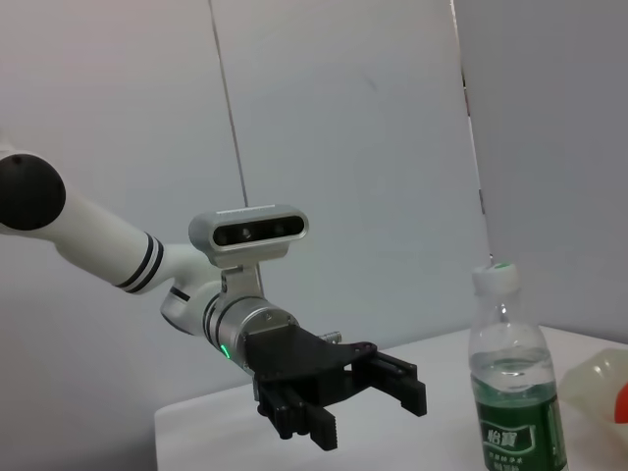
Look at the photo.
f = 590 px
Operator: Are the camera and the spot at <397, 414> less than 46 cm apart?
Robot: no
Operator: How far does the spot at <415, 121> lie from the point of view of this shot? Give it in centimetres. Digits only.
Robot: 97.0
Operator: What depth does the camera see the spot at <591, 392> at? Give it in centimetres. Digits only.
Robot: 53.1
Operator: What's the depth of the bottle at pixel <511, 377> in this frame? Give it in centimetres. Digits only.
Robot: 42.2
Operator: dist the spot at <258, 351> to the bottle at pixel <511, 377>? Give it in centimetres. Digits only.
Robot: 18.1
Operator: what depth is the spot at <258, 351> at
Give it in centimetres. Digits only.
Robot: 43.1
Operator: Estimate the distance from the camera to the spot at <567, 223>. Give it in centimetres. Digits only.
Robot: 85.0
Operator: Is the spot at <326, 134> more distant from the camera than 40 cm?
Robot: yes
